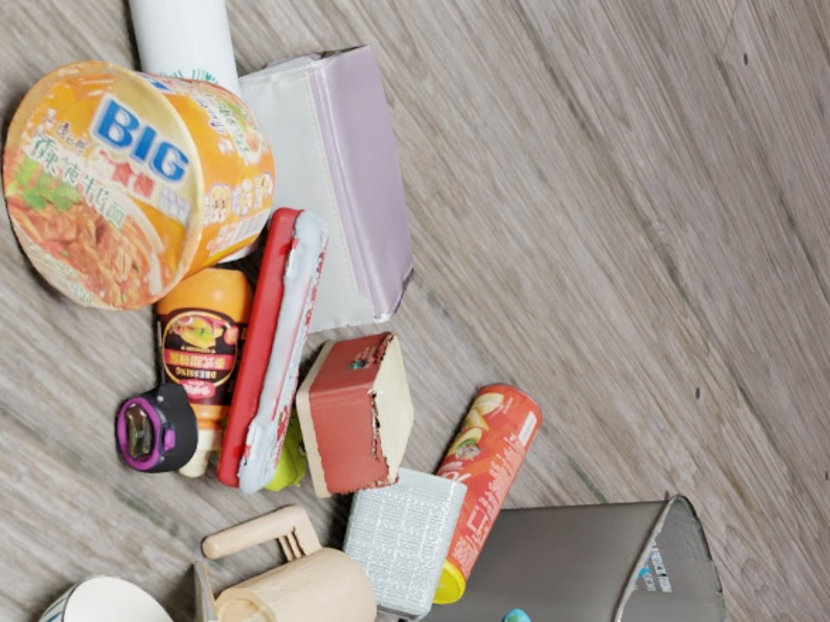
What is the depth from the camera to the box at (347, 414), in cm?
101.1
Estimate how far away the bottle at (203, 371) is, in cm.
92.1
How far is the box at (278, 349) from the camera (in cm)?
91.0
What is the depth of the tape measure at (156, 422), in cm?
88.5
